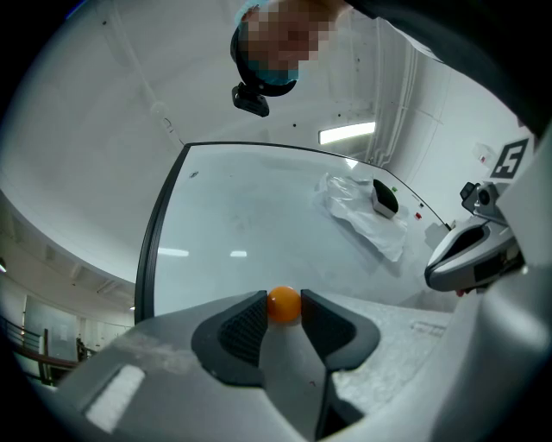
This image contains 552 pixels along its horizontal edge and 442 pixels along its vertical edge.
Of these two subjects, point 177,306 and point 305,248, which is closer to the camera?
point 177,306

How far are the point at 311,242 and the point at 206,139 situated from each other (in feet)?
8.476

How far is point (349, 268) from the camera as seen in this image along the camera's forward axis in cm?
14.4

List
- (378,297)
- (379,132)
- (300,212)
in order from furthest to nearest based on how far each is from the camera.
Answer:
(379,132)
(300,212)
(378,297)

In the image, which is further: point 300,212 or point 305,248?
point 300,212

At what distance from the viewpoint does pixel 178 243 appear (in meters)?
0.122

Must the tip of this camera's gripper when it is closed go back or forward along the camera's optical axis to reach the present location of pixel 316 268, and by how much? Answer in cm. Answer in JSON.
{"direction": "forward", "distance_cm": 2.6}

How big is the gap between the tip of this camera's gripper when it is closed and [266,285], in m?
0.021

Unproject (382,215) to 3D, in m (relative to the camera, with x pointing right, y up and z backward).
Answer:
(0.240, 0.015, -0.253)

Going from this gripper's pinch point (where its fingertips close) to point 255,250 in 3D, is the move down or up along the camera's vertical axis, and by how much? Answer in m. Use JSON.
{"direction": "up", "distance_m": 0.022}

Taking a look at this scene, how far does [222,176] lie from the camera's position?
0.225 m

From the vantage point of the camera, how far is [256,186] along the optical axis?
219mm

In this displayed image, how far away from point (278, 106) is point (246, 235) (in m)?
2.707

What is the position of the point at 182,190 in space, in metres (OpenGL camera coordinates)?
(-0.156, 0.051, -0.180)

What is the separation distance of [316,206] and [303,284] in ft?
0.434

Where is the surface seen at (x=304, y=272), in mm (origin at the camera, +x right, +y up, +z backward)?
(28, -54, -131)

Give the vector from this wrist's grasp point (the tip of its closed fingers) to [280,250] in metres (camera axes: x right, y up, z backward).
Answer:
(-0.005, 0.021, -0.034)

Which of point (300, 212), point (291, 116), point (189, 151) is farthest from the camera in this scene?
point (291, 116)

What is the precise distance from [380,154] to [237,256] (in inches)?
161.40

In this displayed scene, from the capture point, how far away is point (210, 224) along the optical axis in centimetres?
14.8

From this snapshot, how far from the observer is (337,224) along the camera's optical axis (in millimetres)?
192

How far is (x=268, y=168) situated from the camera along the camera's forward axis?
278 mm

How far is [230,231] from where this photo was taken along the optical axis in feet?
0.486

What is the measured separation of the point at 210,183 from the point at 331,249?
21.6 centimetres

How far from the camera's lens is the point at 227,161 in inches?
10.67

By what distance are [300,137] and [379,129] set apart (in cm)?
211.8
